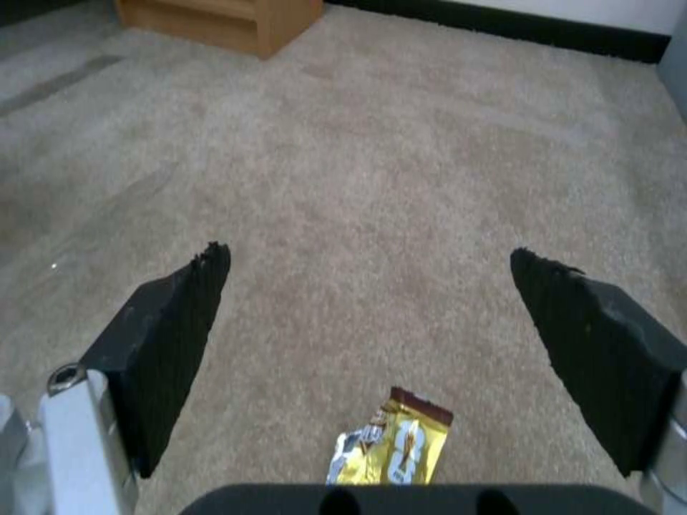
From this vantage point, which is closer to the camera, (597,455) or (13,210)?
(597,455)

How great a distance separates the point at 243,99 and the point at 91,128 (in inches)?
9.64

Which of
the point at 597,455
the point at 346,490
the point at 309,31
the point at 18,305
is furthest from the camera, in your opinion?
the point at 309,31

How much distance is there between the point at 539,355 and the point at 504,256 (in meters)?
0.108

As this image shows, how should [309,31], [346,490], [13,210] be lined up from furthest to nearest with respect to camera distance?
1. [309,31]
2. [13,210]
3. [346,490]

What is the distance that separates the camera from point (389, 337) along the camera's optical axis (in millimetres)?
337

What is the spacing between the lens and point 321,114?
2.017ft

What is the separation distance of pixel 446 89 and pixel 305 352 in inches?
21.57

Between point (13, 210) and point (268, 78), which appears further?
point (268, 78)

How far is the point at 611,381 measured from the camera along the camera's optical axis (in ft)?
0.270

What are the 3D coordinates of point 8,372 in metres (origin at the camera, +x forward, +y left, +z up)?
(0.301, 0.291, -0.074)

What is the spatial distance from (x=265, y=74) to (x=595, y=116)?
642mm

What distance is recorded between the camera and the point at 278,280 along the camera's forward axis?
14.81 inches

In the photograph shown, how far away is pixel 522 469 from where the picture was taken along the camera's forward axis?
268 millimetres

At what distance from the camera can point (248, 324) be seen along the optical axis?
0.340m

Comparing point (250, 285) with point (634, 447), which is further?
point (250, 285)

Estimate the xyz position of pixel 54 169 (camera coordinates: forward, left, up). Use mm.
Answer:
(483, 406, 93)

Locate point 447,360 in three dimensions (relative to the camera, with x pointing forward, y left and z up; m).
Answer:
(0.324, -0.096, -0.071)

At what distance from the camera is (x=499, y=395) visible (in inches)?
11.98

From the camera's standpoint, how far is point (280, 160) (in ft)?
1.700

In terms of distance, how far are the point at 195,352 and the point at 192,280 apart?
1.5 cm

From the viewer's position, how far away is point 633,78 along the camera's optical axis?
772mm
